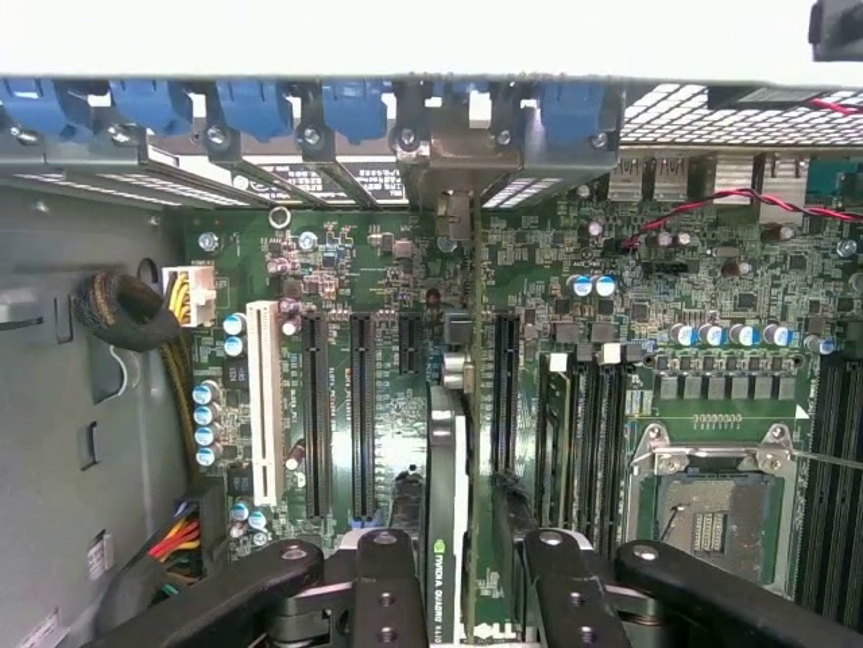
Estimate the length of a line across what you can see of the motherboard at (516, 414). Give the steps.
Physical size ~ 27.8 cm
Endpoints: (197, 437), (835, 393)
Apparent size = sqrt((835 - 197)**2 + (437 - 393)**2) = 640 px
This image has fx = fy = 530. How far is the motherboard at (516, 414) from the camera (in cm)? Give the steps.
Distance from the camera = focal length * physical size / apparent size = 530 * 27.8 / 640 = 23.0 cm
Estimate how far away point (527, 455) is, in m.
0.23
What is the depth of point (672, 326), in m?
0.23
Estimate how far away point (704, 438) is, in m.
0.23
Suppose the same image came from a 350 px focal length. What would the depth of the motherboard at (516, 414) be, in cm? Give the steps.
Distance from the camera = focal length * physical size / apparent size = 350 * 27.8 / 640 = 15.2 cm
